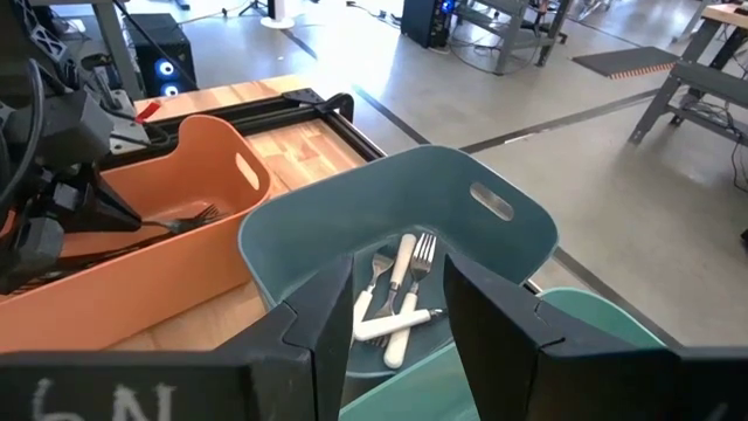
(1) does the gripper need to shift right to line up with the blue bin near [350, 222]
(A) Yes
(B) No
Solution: B
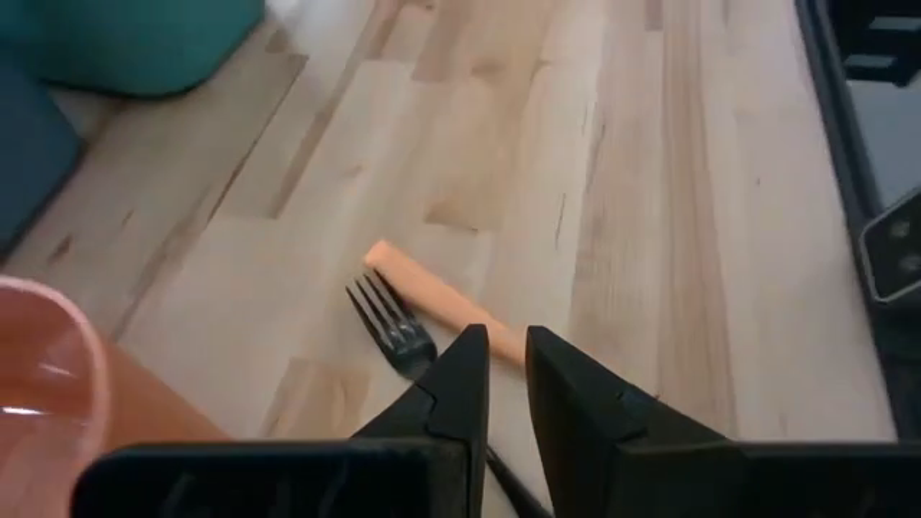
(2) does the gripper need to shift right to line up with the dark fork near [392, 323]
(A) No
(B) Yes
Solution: A
